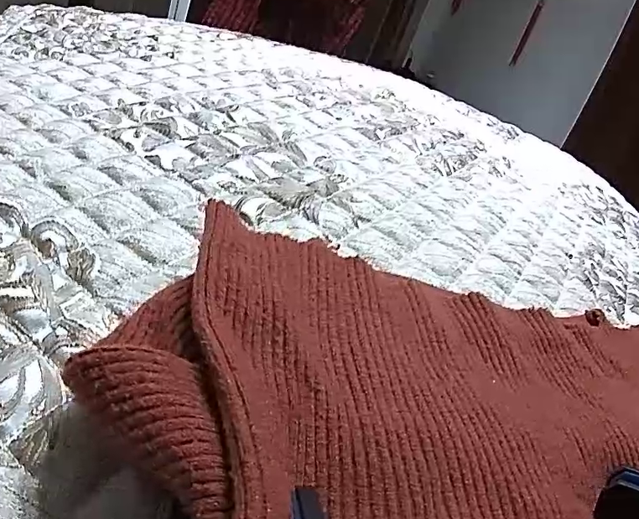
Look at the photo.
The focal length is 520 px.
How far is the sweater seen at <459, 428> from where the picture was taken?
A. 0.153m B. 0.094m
A. 0.153m
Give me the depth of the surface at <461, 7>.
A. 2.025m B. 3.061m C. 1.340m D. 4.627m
B. 3.061m
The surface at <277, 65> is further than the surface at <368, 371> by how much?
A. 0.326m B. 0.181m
A. 0.326m
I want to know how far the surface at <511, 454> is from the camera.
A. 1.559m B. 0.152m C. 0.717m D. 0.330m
B. 0.152m
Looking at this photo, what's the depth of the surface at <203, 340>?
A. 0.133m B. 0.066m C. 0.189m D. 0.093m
A. 0.133m
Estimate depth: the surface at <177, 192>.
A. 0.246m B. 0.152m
A. 0.246m
